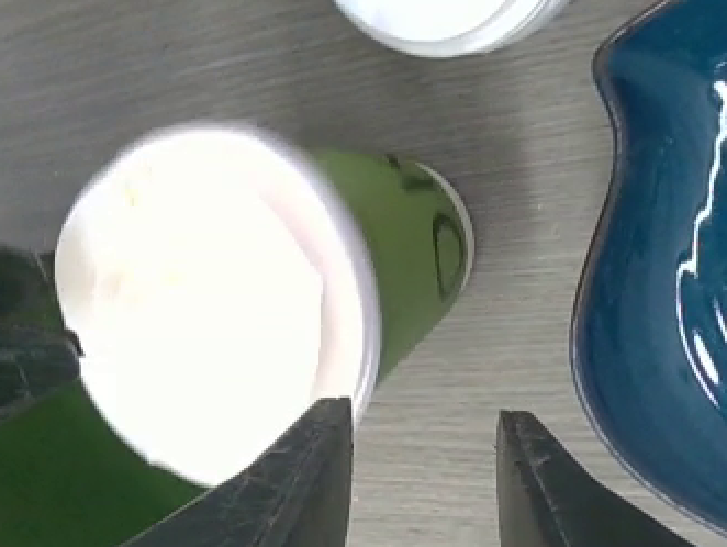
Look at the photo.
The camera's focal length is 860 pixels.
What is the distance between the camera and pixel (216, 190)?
The depth is 200mm.

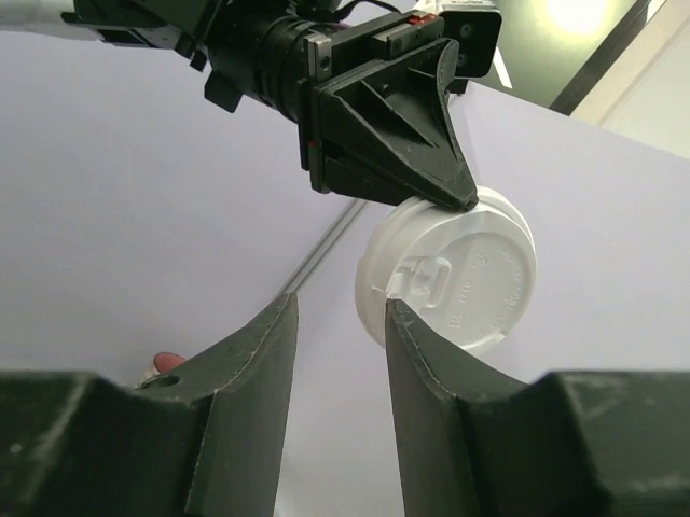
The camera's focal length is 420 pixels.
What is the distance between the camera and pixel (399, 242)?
The depth is 171mm.

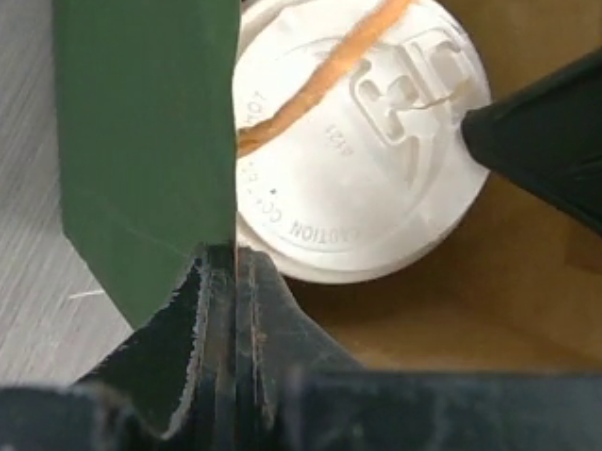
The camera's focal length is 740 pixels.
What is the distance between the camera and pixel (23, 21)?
The depth is 353mm.

